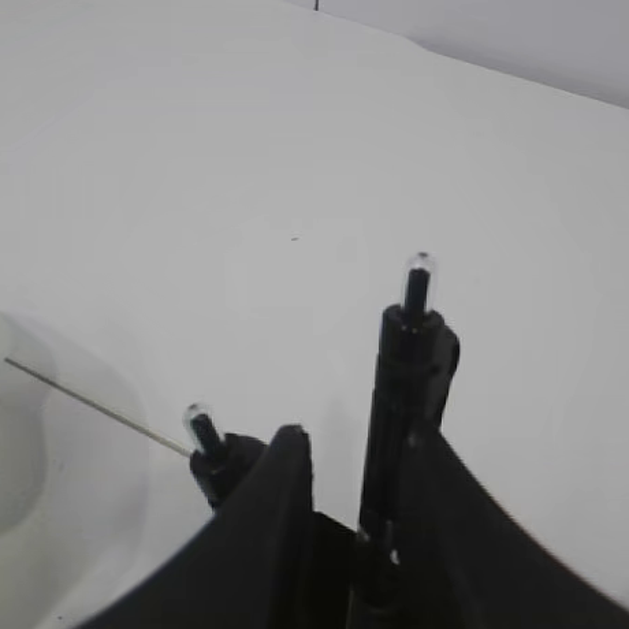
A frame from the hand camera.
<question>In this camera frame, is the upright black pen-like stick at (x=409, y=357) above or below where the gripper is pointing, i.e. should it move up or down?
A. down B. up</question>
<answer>B. up</answer>
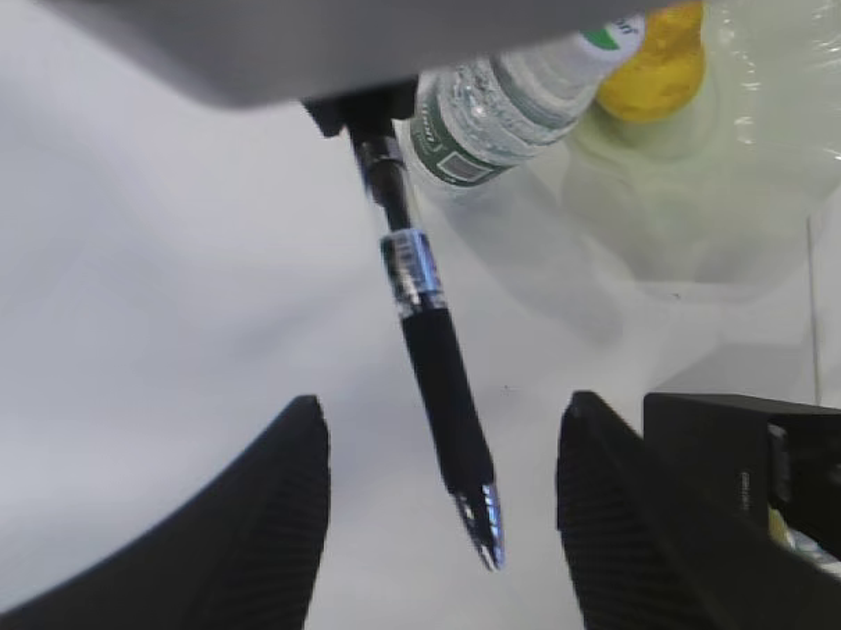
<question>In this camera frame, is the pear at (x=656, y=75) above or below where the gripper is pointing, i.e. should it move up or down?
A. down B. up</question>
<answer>B. up</answer>
